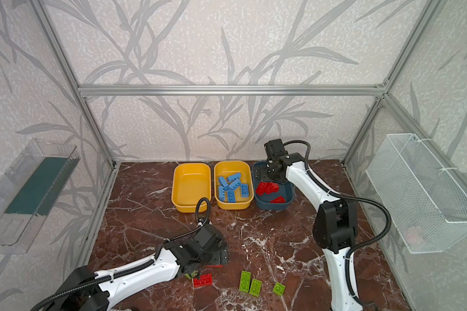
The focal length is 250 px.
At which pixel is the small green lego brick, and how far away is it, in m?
(279, 289), 0.828 m
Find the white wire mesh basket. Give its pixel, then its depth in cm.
(432, 209), 63.6 cm
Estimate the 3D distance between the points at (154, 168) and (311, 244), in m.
0.787
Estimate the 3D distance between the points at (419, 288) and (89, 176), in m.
1.332
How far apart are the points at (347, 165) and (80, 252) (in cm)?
129.1
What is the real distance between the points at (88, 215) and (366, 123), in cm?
127.2
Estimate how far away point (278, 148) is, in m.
0.830
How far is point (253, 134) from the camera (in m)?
1.156
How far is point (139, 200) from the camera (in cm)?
108.8
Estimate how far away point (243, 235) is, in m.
0.977
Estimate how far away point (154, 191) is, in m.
1.114
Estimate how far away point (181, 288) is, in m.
0.849
